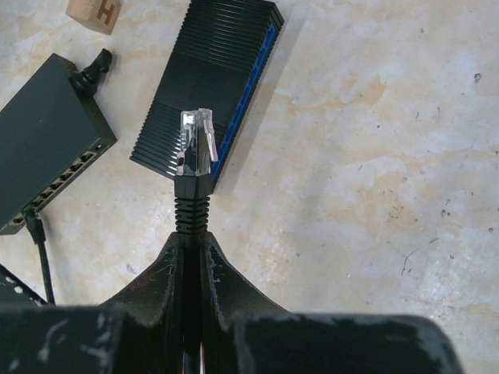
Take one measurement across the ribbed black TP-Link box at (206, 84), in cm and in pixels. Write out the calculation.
Real span ~ 6.8 cm
Edge pixels: (166, 68), (249, 101)
Apparent span = sqrt((249 - 166)**2 + (101 - 68)**2) = 89 px
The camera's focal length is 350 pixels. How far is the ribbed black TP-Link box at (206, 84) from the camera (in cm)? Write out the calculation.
Depth = focal length * real span / apparent span = 350 * 6.8 / 89 = 26.7 cm
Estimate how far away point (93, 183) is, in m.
0.32
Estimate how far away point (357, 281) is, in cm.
22.8
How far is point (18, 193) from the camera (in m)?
0.33
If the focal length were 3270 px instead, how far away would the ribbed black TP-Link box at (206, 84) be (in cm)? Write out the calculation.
Depth = focal length * real span / apparent span = 3270 * 6.8 / 89 = 249.8 cm
